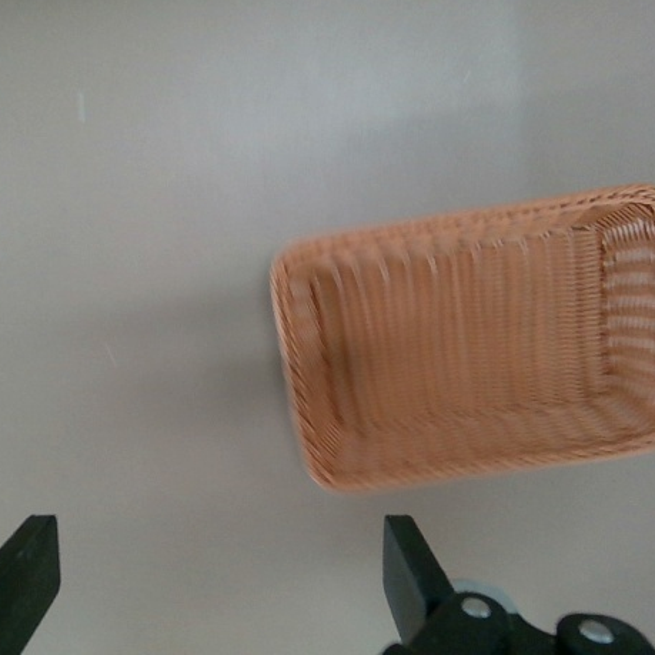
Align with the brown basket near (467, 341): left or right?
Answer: Right!
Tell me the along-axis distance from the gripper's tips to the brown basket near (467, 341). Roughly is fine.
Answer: I'd say 38 centimeters.
